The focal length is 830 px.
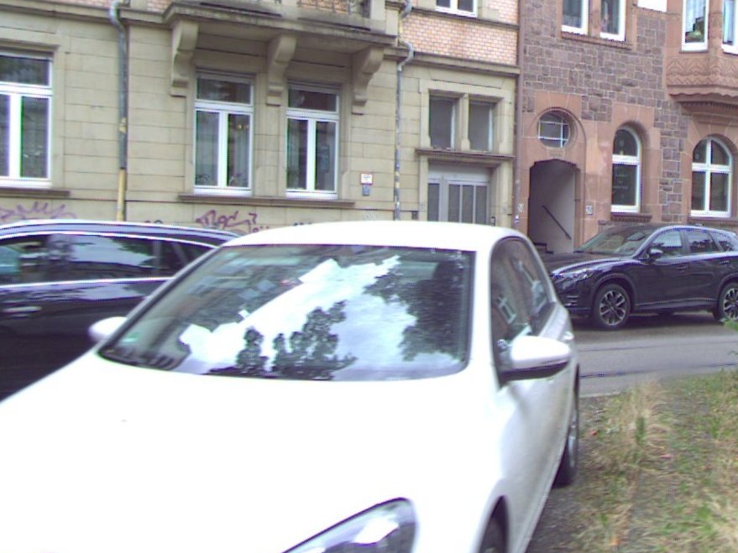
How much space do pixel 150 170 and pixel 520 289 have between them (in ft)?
36.7

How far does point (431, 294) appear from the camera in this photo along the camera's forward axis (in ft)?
13.2

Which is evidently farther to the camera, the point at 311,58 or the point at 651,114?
the point at 651,114

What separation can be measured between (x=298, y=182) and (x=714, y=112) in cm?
1056

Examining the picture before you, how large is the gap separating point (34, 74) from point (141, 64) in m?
1.67

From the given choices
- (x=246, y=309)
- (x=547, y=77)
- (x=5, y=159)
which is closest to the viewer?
(x=246, y=309)

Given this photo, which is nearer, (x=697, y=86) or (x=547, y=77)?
(x=547, y=77)

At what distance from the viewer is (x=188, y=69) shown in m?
14.2

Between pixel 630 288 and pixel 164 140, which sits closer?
pixel 630 288

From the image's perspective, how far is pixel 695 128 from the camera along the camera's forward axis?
18.9 m

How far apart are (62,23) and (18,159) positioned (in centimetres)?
218

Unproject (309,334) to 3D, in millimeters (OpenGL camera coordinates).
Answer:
(-289, -277, -4232)

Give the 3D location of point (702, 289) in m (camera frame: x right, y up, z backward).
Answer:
(5.61, -0.23, -13.40)

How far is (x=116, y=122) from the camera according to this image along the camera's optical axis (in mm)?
13780

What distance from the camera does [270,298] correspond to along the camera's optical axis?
4.33m

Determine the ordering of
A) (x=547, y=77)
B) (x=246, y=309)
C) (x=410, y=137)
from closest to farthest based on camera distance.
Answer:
(x=246, y=309) → (x=410, y=137) → (x=547, y=77)

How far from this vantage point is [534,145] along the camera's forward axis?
56.2ft

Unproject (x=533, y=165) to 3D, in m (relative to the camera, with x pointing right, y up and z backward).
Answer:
(3.93, 2.52, -19.25)

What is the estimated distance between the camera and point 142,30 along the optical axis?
13801 millimetres

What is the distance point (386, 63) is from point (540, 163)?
521 centimetres

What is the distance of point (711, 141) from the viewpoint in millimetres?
21334

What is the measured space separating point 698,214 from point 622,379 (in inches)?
527

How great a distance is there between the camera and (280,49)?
1405 cm
